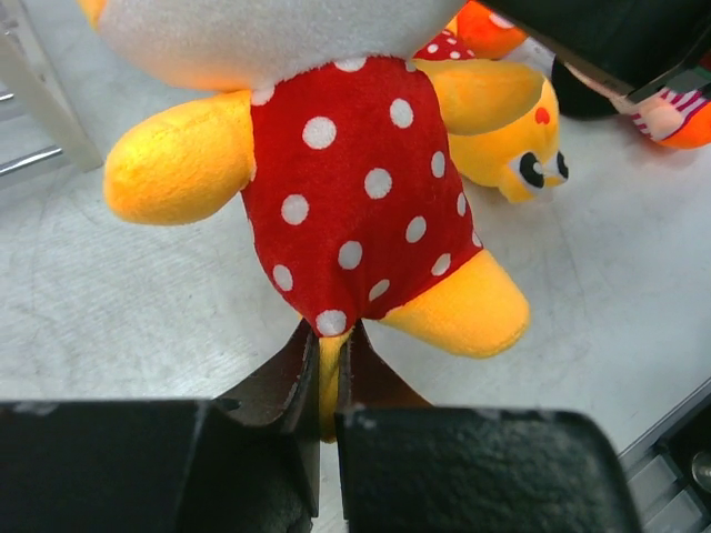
The span of the red dotted dress at (357, 204) from edge to edge is 6.2cm.
The z-distance from the camera to the red dotted dress at (357, 204) is 11.2cm.
The distance between the lens and the toy at (324, 127) is 10.8cm.
